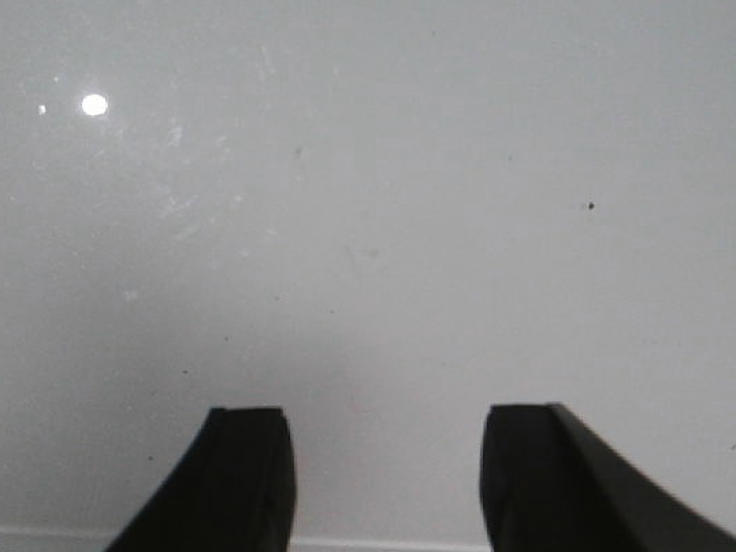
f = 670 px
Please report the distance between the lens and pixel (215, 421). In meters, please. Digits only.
0.099

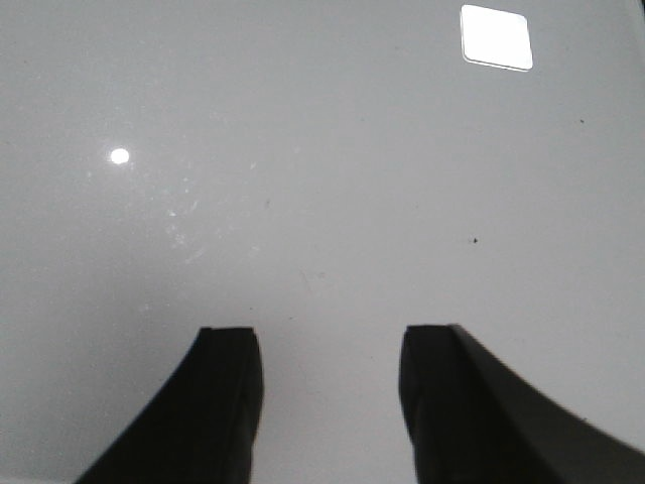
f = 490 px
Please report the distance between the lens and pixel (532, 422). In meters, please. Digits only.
0.074

